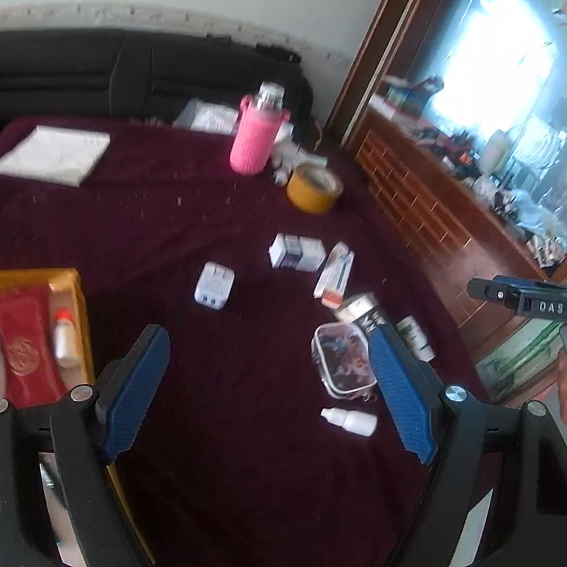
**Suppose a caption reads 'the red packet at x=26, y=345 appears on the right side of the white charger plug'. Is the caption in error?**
yes

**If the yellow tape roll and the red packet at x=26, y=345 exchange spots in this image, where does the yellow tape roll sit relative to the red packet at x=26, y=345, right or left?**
left

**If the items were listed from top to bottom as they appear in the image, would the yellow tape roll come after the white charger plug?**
no

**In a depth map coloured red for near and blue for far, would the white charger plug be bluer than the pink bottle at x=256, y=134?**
no

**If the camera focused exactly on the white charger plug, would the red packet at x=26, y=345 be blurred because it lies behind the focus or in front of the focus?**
in front of the focus

